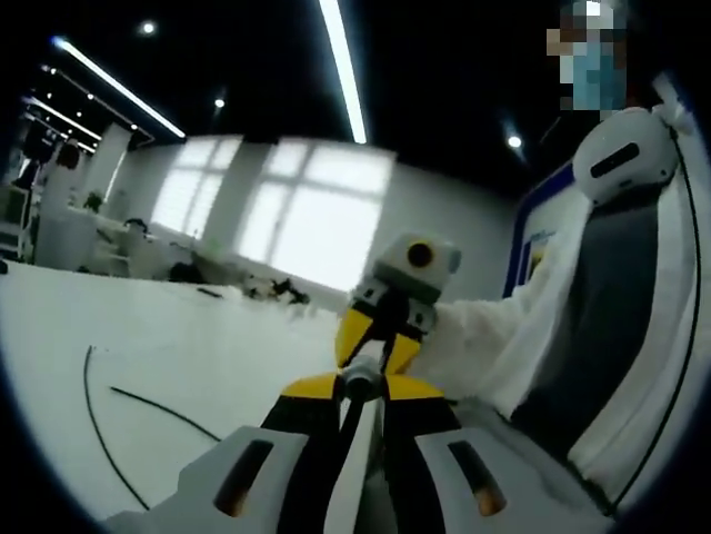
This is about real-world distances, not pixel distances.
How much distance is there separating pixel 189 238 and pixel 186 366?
3.095 metres

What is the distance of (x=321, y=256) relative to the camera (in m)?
2.562

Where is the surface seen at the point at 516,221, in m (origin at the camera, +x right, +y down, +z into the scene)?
(1.907, -0.566, 2.351)

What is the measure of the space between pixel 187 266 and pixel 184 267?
0.78 inches

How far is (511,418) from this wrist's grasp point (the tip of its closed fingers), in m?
0.227

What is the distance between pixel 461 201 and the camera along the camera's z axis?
2471 mm

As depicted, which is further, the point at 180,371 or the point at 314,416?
the point at 180,371

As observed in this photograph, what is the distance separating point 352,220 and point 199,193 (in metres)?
2.363

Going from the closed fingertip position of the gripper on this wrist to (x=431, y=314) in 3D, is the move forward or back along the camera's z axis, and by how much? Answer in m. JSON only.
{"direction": "forward", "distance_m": 0.105}

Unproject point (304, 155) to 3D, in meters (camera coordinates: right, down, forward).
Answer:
(-0.679, -1.429, 2.669)

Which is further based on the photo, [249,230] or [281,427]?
[249,230]

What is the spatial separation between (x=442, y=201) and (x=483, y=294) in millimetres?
1148

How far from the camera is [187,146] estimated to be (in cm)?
286.0

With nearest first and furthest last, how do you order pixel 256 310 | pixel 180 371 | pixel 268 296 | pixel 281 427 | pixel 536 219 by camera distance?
pixel 281 427, pixel 180 371, pixel 256 310, pixel 268 296, pixel 536 219

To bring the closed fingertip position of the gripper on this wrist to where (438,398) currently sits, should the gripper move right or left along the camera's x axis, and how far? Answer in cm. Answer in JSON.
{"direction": "right", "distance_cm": 2.8}

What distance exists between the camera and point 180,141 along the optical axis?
2.884 m

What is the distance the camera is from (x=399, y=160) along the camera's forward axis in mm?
2563

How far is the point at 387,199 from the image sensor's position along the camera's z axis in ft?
8.351

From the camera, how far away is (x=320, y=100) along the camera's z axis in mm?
2232

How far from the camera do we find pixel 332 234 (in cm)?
256.9

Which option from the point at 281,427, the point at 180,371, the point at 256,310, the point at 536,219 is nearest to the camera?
the point at 281,427

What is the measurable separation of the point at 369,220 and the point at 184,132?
3.621 meters

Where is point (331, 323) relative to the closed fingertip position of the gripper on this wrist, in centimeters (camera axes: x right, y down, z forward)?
(-19.9, 33.3, 153.5)

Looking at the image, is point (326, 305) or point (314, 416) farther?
point (326, 305)

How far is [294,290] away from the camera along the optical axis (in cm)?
190.6

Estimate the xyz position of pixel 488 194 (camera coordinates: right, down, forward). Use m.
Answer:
(1.573, -0.904, 2.446)

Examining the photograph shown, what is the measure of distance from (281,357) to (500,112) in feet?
8.424
